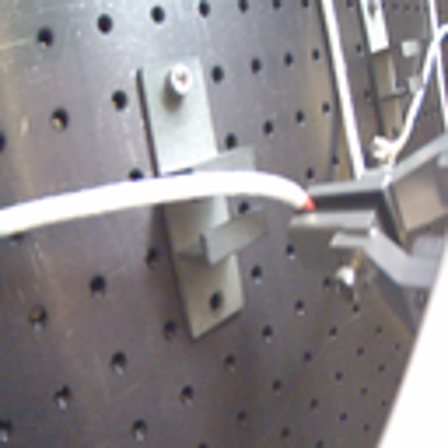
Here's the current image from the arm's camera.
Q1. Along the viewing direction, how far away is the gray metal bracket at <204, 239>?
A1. 128mm

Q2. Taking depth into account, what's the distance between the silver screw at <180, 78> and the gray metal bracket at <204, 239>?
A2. 53mm

